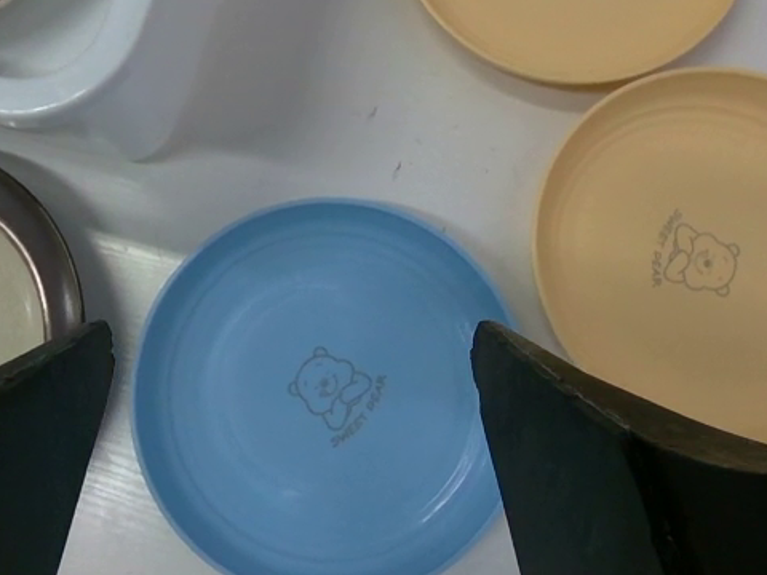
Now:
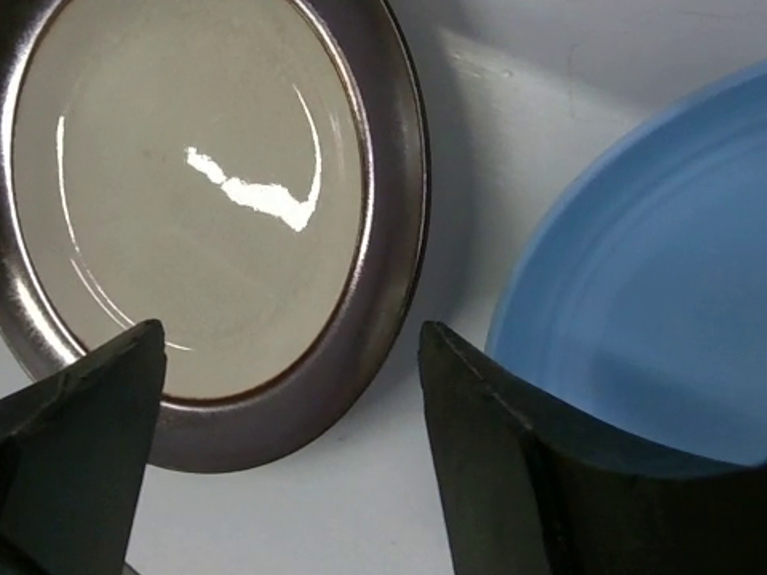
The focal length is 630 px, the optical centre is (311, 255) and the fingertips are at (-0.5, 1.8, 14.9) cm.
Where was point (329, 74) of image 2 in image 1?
[18, 261]
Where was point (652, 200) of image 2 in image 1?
[205, 299]
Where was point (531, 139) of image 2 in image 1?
[142, 282]
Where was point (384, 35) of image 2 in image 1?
[50, 236]
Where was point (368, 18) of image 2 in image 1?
[40, 226]
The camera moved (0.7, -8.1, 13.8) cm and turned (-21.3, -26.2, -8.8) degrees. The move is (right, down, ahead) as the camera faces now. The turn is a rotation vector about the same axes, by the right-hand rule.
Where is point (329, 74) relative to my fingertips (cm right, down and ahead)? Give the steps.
Same point in image 1: (18, 261)
Lens distortion: small
With the camera's turn undone = (18, 261) rotated by (21.3, 26.2, 8.8) degrees = (338, 1)
Disparity in y = 1 - 74 = -73 px
Pixels from centre = 1 - 255 = -254 px
Depth = (focal length * move down - pixels from centre * move ahead) / disparity = (630 * (-8.1) - (-254) * 13.8) / (-73) = (-5103 - (-3505.2)) / (-73) = -1597.8 / (-73) = 21.9 cm
Right of the camera = (x - centre x) * depth / focal length = (329 - 311) * 21.9 / 630 = 0.6 cm
Down from the camera = (y - centre y) * depth / focal length = (74 - 255) * 21.9 / 630 = -6.3 cm
From the fingertips = (right, down, depth) - fingertips = (0.6, -6.3, 21.9) - (-0.5, 1.8, 14.9) = (1.1, -8.1, 7.0) cm
If I closed now, would that point be between the fingertips? no
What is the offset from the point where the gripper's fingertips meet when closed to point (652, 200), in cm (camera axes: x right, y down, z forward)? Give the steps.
Same point in image 1: (205, 299)
Lens distortion: small
With the camera's turn undone = (205, 299) rotated by (21.3, 26.2, 8.8) degrees = (518, 58)
Disparity in y = 58 - 200 = -142 px
Pixels from centre = 58 - 255 = -197 px
Depth = (focal length * move down - pixels from centre * move ahead) / disparity = (630 * (-8.1) - (-197) * 13.8) / (-142) = (-5103 - (-2718.6)) / (-142) = -2384.4 / (-142) = 16.8 cm
Right of the camera = (x - centre x) * depth / focal length = (652 - 311) * 16.8 / 630 = 9.1 cm
Down from the camera = (y - centre y) * depth / focal length = (200 - 255) * 16.8 / 630 = -1.5 cm
From the fingertips = (right, down, depth) - fingertips = (9.1, -1.5, 16.8) - (-0.5, 1.8, 14.9) = (9.6, -3.3, 1.9) cm
If I closed now, would that point be between the fingertips? no
